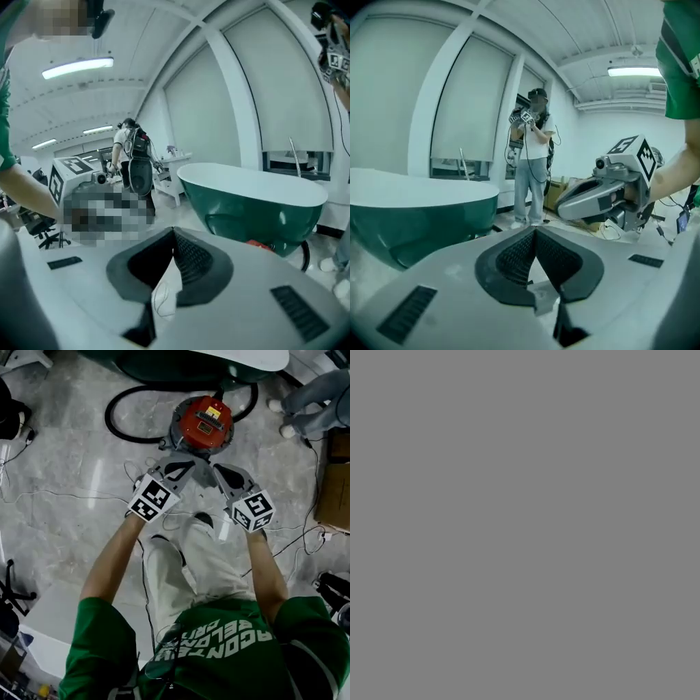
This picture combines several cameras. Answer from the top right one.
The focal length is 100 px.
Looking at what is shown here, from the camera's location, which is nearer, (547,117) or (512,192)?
(547,117)

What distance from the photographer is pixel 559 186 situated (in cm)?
154.1

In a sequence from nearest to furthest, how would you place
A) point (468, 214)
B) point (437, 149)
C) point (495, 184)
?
point (468, 214) < point (437, 149) < point (495, 184)

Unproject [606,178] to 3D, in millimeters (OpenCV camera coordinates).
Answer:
(143, 6, 157)

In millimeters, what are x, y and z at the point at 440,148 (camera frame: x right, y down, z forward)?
(-937, -291, 996)

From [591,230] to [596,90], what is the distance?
3.064 meters

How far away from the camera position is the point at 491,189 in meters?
0.908

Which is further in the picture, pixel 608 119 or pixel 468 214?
pixel 608 119

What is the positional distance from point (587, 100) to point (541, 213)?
127.55 inches

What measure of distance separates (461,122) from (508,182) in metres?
1.031

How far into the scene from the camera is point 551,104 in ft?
5.854

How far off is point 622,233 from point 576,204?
5.470 ft

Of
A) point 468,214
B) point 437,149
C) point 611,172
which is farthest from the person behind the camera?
point 437,149

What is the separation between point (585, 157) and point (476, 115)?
266.3 centimetres

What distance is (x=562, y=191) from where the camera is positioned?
1.503 meters

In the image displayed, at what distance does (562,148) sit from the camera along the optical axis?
7.515 feet

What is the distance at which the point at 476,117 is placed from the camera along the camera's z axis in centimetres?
118.5

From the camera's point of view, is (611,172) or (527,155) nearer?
(611,172)

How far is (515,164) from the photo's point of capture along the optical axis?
189.5cm

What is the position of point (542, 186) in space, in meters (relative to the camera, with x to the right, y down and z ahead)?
(0.196, 0.122, 1.130)

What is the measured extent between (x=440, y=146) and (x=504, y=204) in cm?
109.2

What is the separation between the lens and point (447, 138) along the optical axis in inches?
40.34

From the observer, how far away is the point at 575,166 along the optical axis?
279.1 cm
